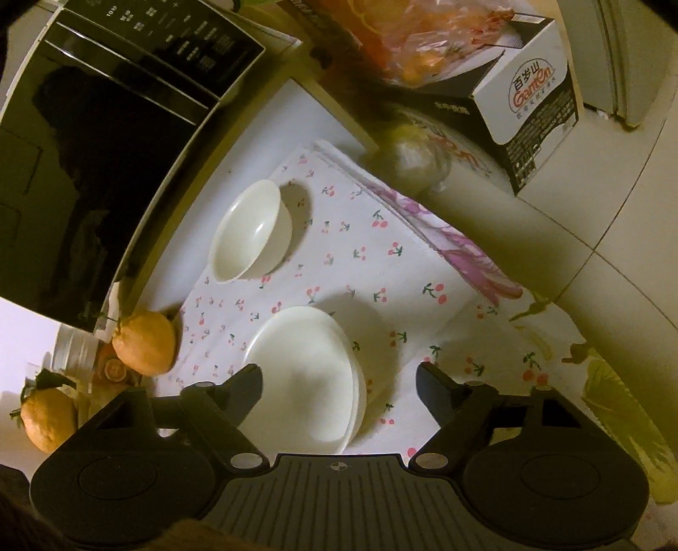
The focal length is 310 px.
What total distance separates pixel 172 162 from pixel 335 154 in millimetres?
179

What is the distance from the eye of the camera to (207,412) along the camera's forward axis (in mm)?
72

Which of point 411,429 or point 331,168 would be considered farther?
point 331,168

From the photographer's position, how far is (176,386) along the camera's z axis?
0.36 m

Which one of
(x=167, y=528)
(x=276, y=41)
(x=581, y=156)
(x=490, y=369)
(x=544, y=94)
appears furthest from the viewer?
(x=581, y=156)

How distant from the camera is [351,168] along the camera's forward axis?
297mm

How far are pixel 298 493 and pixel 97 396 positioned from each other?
46.6cm

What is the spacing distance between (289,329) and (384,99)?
0.53 meters

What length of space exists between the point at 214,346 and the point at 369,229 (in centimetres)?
21.9

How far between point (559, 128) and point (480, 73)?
224 mm

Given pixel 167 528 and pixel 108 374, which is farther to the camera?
pixel 108 374

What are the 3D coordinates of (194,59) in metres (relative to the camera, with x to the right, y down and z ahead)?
(-0.143, -0.230, 0.224)

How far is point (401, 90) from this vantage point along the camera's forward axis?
1.402ft

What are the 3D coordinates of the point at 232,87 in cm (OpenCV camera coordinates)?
(-11.2, -21.3, 26.4)

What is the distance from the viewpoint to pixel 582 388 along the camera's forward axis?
116mm

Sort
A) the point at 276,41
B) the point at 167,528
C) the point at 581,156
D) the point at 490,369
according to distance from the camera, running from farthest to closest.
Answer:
the point at 581,156 → the point at 276,41 → the point at 490,369 → the point at 167,528

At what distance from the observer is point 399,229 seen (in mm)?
217

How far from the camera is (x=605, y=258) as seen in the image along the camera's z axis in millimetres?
350

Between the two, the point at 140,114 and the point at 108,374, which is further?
the point at 108,374

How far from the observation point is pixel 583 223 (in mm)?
386

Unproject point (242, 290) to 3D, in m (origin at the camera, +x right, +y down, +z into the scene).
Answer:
(-0.105, -0.002, 0.332)

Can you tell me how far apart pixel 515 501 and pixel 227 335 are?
32.0 cm

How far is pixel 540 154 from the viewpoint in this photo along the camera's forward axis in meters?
0.43
